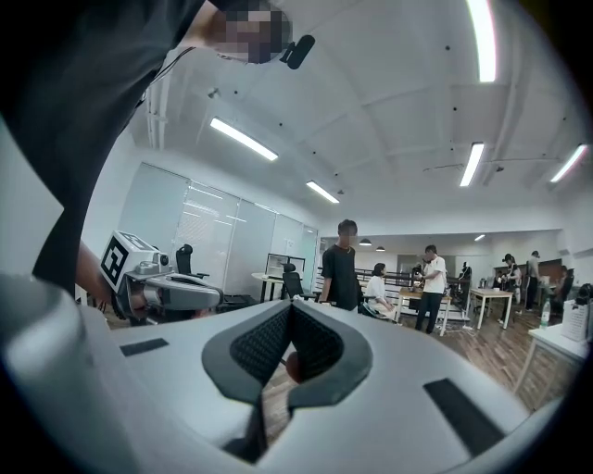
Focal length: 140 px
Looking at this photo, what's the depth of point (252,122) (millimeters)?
2407mm
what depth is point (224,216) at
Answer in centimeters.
292.2cm
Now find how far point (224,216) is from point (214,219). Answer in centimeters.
24.8cm
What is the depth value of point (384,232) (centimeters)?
382.4cm
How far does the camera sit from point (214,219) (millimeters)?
2757mm
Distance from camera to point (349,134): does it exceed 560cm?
No
